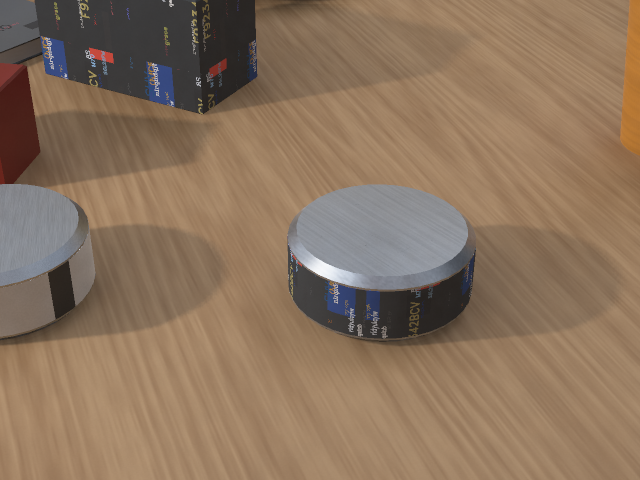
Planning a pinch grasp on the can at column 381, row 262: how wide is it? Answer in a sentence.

The can at column 381, row 262 measures 82mm across.

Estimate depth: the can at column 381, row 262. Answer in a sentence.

The picture puts the can at column 381, row 262 at a depth of 451mm.

